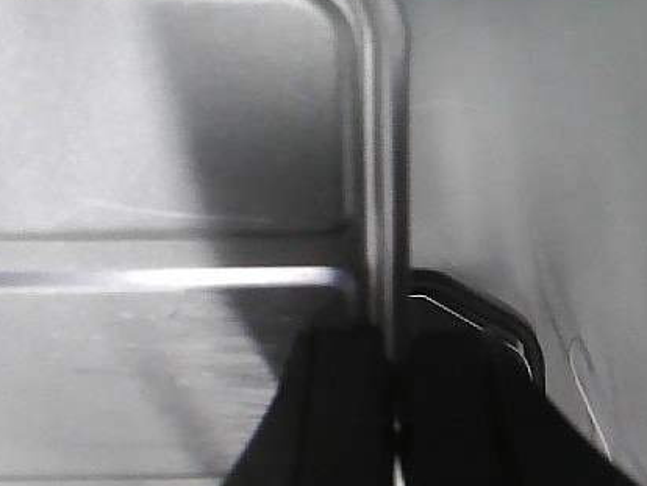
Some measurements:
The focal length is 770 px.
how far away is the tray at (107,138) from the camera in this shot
It's about 11.8 centimetres away.
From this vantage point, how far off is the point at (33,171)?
12.0 centimetres, roughly.
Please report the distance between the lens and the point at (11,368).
Estimated at 13.4 centimetres.
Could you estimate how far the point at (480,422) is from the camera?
8.9 centimetres or so.
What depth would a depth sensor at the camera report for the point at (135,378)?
It's roughly 13.3 centimetres from the lens.
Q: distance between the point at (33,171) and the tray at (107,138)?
Estimated: 1.2 centimetres.
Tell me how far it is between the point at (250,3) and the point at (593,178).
Approximately 86.7 centimetres.
